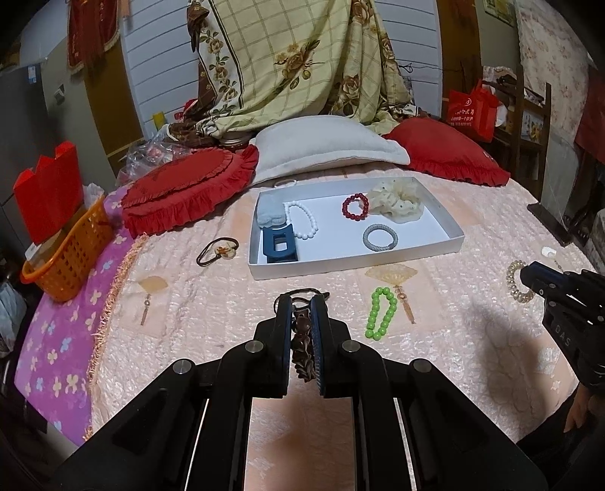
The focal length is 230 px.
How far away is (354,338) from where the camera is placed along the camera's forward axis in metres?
0.249

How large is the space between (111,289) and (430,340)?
0.545 metres

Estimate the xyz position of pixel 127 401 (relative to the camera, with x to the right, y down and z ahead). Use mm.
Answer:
(-224, 202, 190)

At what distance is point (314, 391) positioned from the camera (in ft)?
0.683

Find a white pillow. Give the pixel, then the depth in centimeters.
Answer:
(325, 145), 51.0 centimeters

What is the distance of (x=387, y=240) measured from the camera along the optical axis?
14.03 inches

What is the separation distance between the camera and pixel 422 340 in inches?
9.05

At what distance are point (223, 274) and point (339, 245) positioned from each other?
187 mm

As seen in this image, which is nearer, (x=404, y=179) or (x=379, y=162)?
(x=404, y=179)

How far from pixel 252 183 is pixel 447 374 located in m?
0.508

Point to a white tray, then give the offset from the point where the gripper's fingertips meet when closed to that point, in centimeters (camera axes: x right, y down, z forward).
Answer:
(356,261), offset (7.8, -1.4, 18.6)

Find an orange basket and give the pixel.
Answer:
(70, 260)

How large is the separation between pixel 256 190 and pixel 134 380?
0.443 meters

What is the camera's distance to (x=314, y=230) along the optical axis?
0.390 m

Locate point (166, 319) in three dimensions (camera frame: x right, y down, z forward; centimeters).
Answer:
(-19.5, 10.6, 29.2)

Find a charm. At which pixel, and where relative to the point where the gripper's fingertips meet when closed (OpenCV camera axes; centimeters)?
[217, 250], offset (-13.7, -2.9, 24.5)

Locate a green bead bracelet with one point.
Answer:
[380,312]

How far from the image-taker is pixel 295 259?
34.1 cm

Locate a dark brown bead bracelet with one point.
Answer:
(303, 349)

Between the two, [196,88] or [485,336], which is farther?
[196,88]

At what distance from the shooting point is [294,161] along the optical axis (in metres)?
0.516

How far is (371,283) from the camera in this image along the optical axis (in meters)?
0.304
